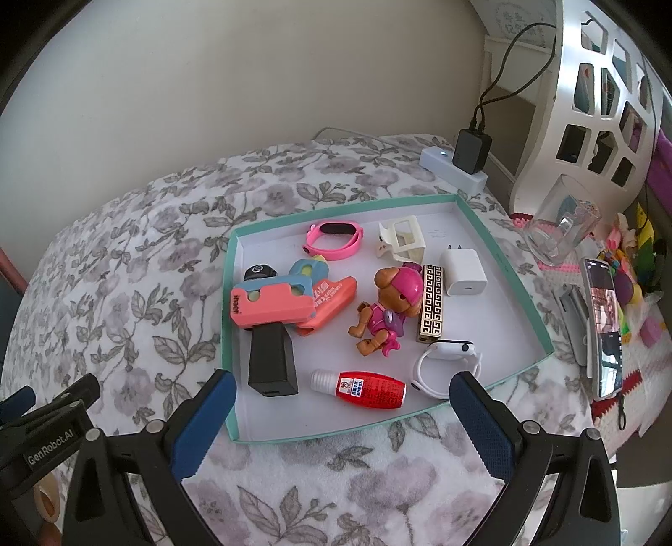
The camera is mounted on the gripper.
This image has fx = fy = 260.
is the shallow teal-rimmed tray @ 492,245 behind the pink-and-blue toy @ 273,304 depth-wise yes
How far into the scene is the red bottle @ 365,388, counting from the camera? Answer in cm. 18.8 centimetres
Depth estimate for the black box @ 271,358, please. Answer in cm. 18.4 centimetres
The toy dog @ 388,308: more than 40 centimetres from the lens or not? no
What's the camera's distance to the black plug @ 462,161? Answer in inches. 12.9 inches
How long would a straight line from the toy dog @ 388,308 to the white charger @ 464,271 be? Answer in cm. 9.1 centimetres
